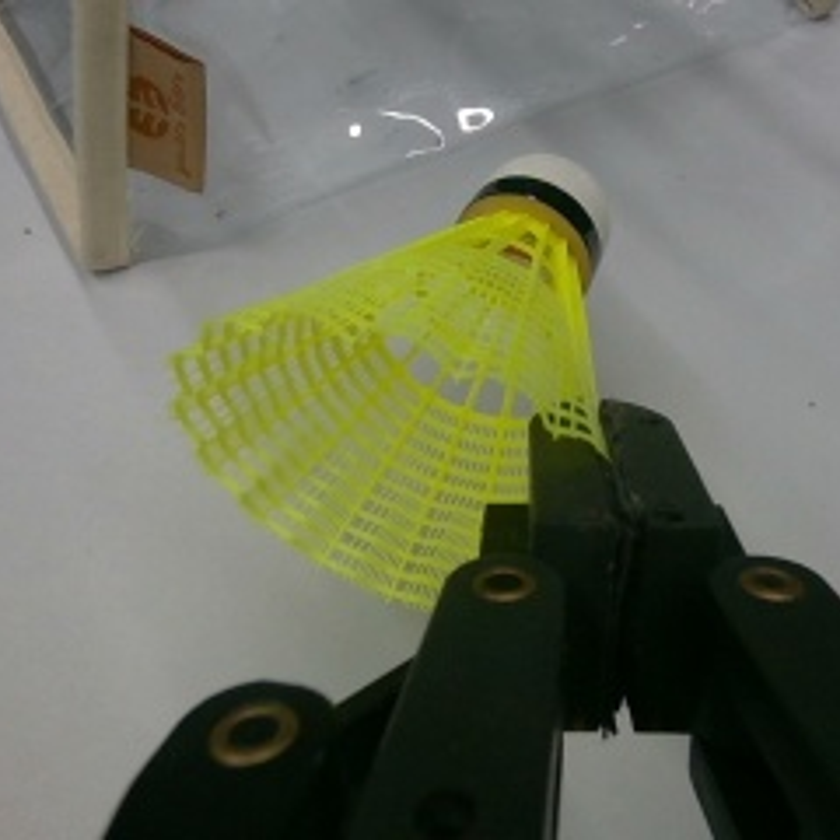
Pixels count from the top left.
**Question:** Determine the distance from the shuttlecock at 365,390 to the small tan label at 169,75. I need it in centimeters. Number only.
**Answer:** 9.6

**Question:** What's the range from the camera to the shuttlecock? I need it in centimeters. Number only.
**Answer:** 11.3

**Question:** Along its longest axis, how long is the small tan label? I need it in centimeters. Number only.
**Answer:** 2.9

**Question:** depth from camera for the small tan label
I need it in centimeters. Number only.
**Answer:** 15.8

